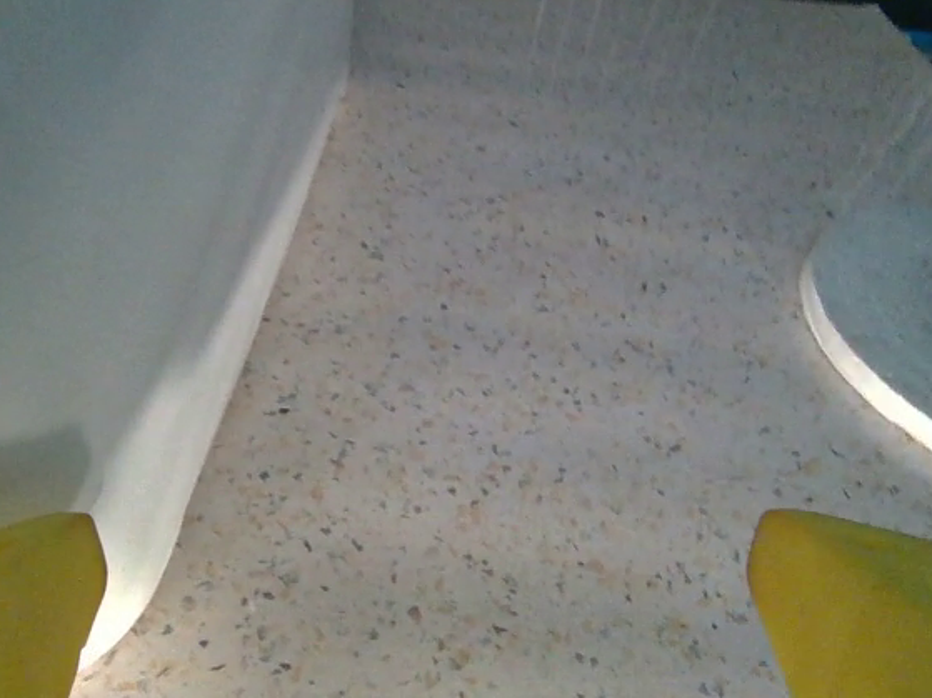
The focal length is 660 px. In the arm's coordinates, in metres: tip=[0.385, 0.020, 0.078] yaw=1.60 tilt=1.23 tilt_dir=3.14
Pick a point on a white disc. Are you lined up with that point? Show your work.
White disc: pixel (892, 315)
Where the gripper would land, going straight down: (397, 676)
Gap right in the picture ≈ 0.161 m
Gap up in the picture ≈ 0.106 m
Picture right, in the arm's axes = (cos(yaw), sin(yaw)) = (cos(1.60), sin(1.60)) = (-0.029, 1.000)
Picture up, in the arm's axes = (-sin(yaw), cos(yaw)) = (-1.000, -0.029)
Move = gap right · picture right + gap up · picture up = 0.161 · (-0.029, 1.000) + 0.106 · (-1.000, -0.029) = (-0.111, 0.158) m
Target = tip + move = (0.385, 0.020) + (-0.111, 0.158) = (0.274, 0.178) m
Distance to move = √((-0.111)² + 0.158²) = 0.193 m
Lined up (within 0.02 m)? 0.193 ≥ 0.02, so no
